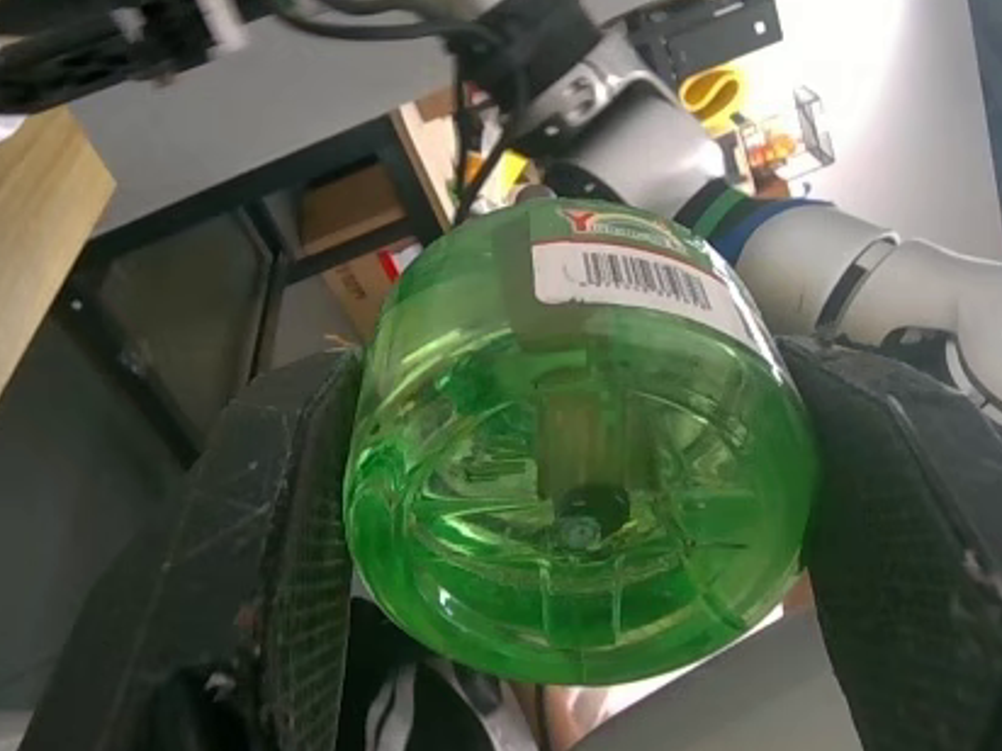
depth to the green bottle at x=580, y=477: 8 cm
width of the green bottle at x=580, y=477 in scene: 4 cm
